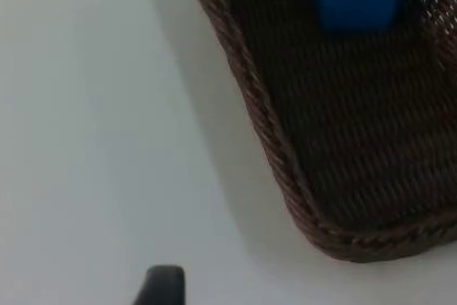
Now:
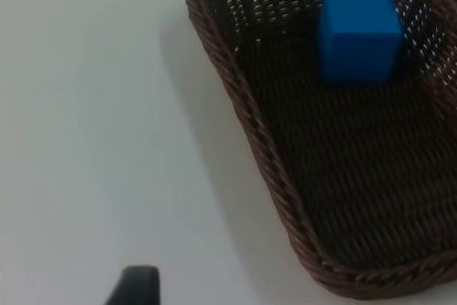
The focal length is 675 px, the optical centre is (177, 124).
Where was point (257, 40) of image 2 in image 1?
out of view
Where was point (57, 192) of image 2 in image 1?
[44, 147]
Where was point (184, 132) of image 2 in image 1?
[175, 83]
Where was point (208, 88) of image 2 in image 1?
[199, 37]
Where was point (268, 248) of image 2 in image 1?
[262, 204]
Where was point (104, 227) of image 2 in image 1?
[93, 183]
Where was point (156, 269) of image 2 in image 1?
[146, 226]
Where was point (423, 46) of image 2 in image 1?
out of view
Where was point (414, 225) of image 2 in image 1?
[411, 181]
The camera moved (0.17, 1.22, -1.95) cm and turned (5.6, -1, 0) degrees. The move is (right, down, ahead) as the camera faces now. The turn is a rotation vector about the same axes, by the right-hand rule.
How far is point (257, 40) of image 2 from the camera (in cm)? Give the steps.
Same point in image 1: out of view, so can't triangulate
Estimated depth: about 56.3 cm
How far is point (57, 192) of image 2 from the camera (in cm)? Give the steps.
Same point in image 1: (44, 147)
Lens distortion: small
Corrected for the turn = (44, 147) rotated by (-5.6, 1, 0) degrees = (55, 213)
Parallax in y = 213 - 192 = 21 px
Pixels from centre = 213 - 124 = 89 px
Depth = (focal length * move down - pixels from centre * move ahead) / parallax = (675 * 1.22 - 89 * (-1.95)) / 21 = (823.5 - (-173.55)) / 21 = 997.05 / 21 = 47.5 cm
